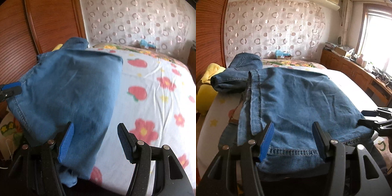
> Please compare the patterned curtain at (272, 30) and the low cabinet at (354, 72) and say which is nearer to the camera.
low cabinet
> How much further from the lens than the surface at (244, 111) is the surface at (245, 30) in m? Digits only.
1.20
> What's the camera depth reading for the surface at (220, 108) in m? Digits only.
0.19
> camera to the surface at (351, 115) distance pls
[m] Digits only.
0.18
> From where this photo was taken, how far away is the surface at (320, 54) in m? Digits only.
2.13
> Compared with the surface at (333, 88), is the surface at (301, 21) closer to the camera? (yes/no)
no
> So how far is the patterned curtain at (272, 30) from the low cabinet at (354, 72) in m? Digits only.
1.80
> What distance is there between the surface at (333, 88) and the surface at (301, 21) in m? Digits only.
2.07
